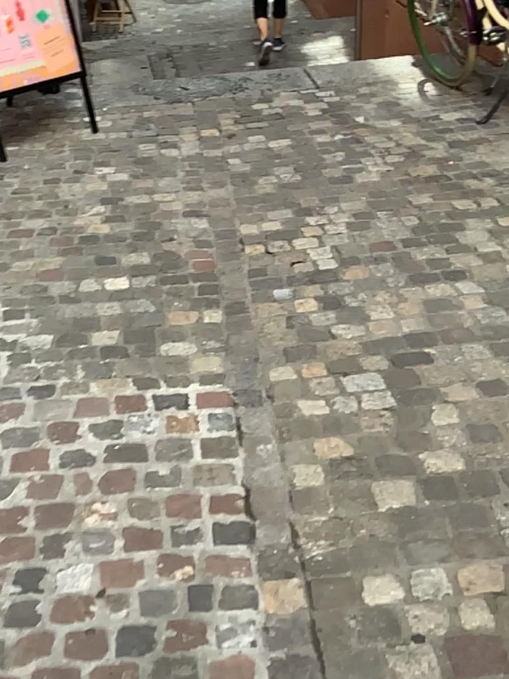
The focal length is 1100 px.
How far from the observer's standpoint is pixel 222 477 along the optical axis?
2.68 metres

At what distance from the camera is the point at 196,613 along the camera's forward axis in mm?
2252

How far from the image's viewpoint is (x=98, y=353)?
126 inches

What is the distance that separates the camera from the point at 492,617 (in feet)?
7.21

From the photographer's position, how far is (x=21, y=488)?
8.65 feet

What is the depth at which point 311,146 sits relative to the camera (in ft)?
15.9

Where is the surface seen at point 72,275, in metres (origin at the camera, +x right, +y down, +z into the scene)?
(-0.61, -0.21, 3.68)

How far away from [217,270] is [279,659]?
178cm

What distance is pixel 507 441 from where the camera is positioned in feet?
8.94

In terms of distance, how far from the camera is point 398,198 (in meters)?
4.21

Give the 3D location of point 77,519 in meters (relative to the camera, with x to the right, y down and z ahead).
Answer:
(-0.40, 0.40, 2.53)

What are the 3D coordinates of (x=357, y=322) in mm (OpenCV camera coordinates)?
(307, -52, 3326)

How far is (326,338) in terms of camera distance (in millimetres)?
3254
